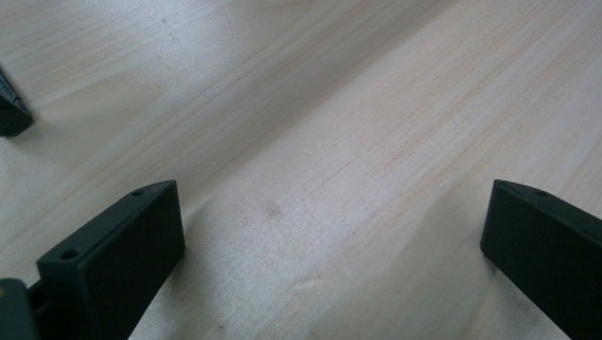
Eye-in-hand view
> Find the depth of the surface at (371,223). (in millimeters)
approx. 134 millimeters
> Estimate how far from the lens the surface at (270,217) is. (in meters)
approx. 0.136 meters
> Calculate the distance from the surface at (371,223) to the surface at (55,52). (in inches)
approx. 8.2 inches
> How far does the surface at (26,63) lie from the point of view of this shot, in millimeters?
approx. 180 millimeters
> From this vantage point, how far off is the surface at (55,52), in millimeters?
approx. 185 millimeters
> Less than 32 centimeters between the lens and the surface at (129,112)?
yes
